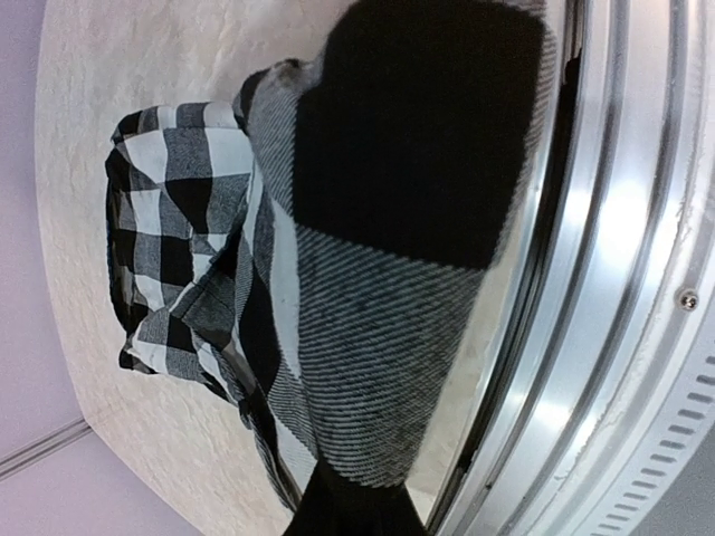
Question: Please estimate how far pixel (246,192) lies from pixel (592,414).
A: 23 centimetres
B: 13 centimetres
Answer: A: 23 centimetres

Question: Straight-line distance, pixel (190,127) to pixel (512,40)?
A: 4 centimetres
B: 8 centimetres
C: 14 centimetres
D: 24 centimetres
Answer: D: 24 centimetres

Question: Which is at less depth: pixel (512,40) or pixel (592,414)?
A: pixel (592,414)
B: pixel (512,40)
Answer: B: pixel (512,40)

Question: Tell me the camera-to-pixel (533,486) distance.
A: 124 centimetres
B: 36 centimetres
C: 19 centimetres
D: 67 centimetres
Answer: C: 19 centimetres

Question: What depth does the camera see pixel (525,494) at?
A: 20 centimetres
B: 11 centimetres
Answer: A: 20 centimetres

